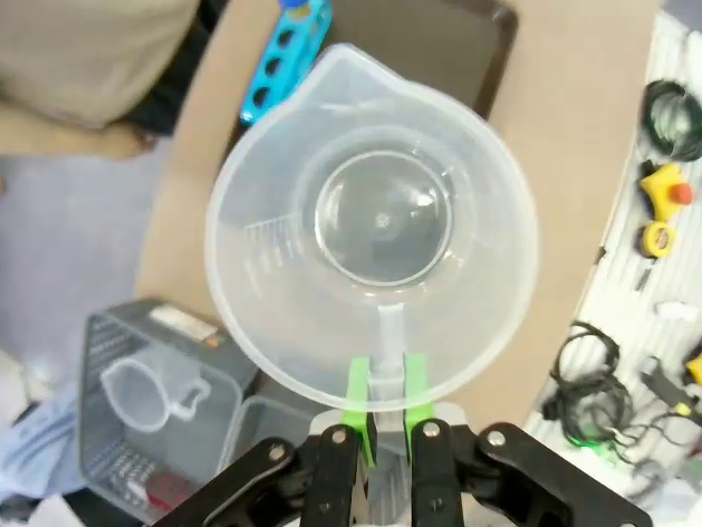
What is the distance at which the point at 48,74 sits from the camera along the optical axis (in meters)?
0.380

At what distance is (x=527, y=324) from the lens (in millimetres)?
501

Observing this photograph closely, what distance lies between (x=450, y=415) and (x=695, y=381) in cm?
84.7

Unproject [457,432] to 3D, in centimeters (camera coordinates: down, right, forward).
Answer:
(4.6, 2.9, 10.1)

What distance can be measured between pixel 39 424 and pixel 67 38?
134.7 cm

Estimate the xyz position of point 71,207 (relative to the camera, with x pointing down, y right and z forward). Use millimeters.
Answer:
(-260, -1255, 1513)

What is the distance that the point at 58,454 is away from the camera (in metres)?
1.048

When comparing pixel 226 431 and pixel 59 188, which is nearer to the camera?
pixel 226 431

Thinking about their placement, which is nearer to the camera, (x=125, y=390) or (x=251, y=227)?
(x=251, y=227)

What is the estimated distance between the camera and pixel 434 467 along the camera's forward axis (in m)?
0.085

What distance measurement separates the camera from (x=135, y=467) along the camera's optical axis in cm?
54.1

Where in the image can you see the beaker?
(373,227)

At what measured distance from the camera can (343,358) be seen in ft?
0.450

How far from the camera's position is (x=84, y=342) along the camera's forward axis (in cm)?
42.0

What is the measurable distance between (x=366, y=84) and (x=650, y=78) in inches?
29.94

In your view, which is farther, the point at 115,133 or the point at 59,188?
the point at 59,188

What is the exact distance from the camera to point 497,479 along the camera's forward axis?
89mm

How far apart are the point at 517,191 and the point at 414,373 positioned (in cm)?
6.3
